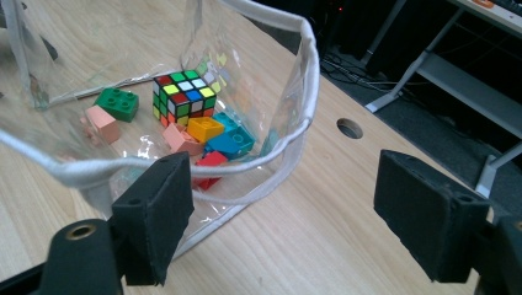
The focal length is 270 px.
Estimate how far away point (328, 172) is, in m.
0.376
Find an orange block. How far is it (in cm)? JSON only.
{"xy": [104, 123], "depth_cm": 28.6}
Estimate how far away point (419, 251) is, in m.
0.074
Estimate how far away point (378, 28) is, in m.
2.036
